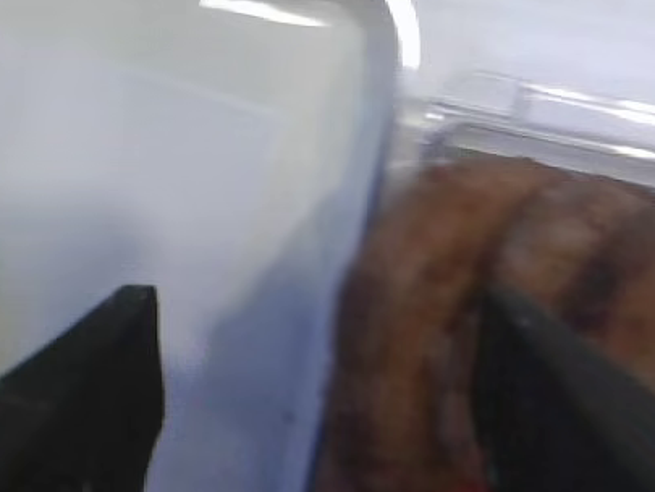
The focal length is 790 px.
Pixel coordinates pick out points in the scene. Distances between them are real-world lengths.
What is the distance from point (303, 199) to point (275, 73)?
0.039 meters

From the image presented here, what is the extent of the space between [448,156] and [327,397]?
6.1cm

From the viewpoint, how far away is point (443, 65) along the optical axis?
0.230 meters

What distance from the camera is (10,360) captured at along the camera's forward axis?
247mm

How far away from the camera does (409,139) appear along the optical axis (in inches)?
9.05

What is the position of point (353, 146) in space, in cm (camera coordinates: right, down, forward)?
(0.8, -3.0, 23.4)

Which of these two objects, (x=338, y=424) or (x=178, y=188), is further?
(x=178, y=188)

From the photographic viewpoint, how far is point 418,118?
0.232 metres

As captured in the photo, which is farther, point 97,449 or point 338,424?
point 338,424

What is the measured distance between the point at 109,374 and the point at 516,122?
0.403 ft

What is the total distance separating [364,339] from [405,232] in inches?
0.96

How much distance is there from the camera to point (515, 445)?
0.346 ft

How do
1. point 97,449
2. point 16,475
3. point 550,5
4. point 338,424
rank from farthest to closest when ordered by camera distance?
point 550,5 > point 338,424 > point 97,449 > point 16,475

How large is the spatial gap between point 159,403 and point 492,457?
0.052 metres

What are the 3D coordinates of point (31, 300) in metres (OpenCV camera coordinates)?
(-0.091, 0.016, 0.244)

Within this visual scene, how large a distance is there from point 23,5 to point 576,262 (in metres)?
0.174

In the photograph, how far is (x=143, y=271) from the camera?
242mm

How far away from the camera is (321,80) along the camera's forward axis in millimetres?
231

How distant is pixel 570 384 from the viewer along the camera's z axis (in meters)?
0.089

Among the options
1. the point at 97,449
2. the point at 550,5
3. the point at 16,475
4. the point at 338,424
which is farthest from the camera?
the point at 550,5

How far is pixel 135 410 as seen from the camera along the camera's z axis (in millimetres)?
112

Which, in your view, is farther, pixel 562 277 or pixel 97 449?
pixel 562 277

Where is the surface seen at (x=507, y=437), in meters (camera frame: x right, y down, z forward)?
(0.024, 0.026, 0.109)
